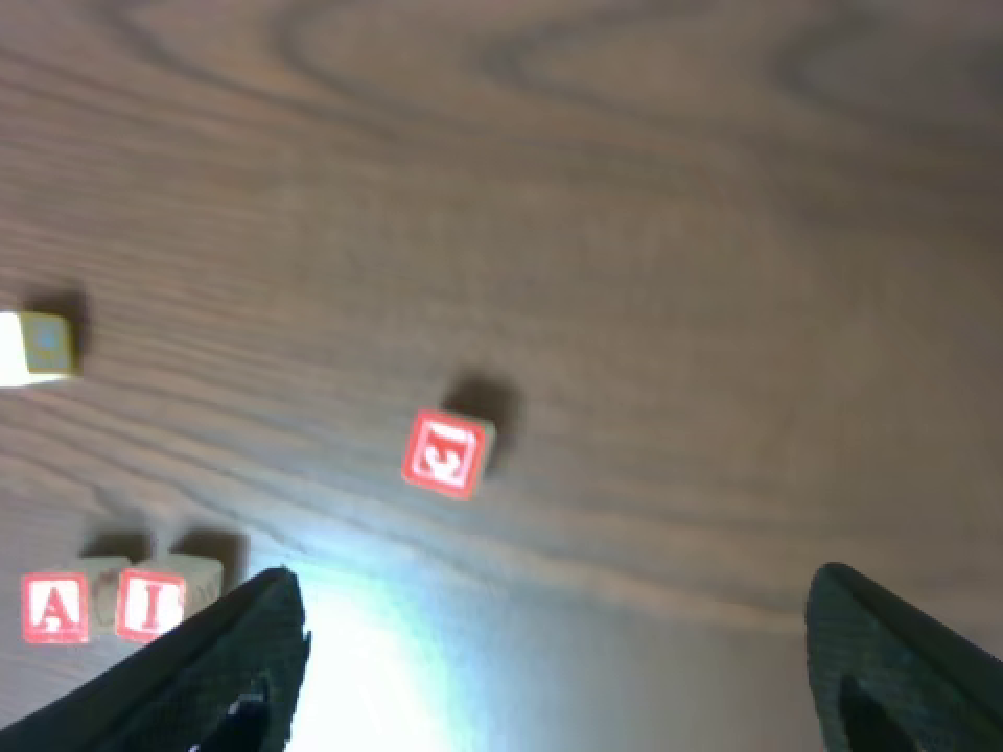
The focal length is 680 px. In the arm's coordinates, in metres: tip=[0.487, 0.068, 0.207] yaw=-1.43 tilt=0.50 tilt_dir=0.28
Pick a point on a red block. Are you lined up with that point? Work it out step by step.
Red block: at (57, 617)
Spot straight below the gripper: (584, 479)
Gap right in the picture ≈ -0.233 m
Gap up in the picture ≈ -0.061 m
Picture right, in the arm's axes = (cos(yaw), sin(yaw)) = (cos(-1.43), sin(-1.43)) = (0.140, -0.990)
Picture up, in the arm's axes = (-sin(yaw), cos(yaw)) = (0.990, 0.140)
Move = gap right × picture right + gap up × picture up = -0.233 × (0.140, -0.990) + (-0.061) × (0.990, 0.140) = (-0.093, 0.222) m
Target = tip + move = (0.487, 0.068) + (-0.093, 0.222) = (0.394, 0.290) m
Length of the move = √((-0.093)² + 0.222²) = 0.241 m
Lined up (within 0.02 m)? 0.241 ≥ 0.02, so no
